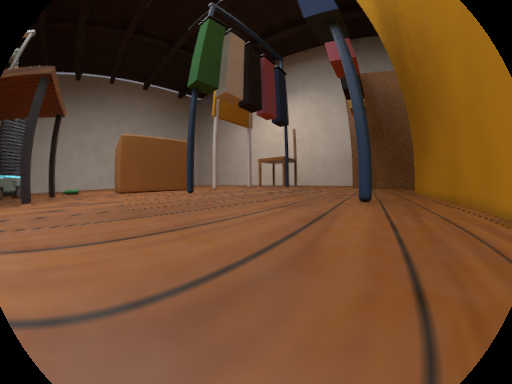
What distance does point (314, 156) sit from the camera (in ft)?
12.454

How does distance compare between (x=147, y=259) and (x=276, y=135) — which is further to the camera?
(x=276, y=135)

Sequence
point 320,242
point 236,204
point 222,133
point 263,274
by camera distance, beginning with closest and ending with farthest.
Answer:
point 263,274 → point 320,242 → point 236,204 → point 222,133

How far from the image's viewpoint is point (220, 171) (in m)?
5.893

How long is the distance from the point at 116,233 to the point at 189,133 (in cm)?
111.4

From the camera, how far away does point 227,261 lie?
137 mm

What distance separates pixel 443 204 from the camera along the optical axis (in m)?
0.322

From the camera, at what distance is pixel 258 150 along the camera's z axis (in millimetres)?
4812

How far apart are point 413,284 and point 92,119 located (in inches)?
267.93

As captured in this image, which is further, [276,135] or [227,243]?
[276,135]

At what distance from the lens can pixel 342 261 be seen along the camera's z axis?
12.4 cm

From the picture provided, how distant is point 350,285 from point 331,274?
0.020 m

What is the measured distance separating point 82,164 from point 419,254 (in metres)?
6.498

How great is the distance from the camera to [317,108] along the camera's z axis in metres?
3.624

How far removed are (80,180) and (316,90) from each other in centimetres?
738.0

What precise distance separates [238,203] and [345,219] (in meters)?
0.356

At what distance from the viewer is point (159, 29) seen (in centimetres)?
227.7

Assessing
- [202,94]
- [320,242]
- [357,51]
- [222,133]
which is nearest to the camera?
[320,242]

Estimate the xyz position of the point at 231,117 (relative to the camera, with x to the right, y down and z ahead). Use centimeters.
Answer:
(-31.0, -94.3, 198.3)

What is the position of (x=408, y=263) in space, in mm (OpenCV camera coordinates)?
(130, 61, 93)

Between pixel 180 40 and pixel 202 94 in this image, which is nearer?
pixel 180 40

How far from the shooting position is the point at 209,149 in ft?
20.558

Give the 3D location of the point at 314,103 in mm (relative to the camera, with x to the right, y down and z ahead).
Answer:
(1464, -2215, 3655)
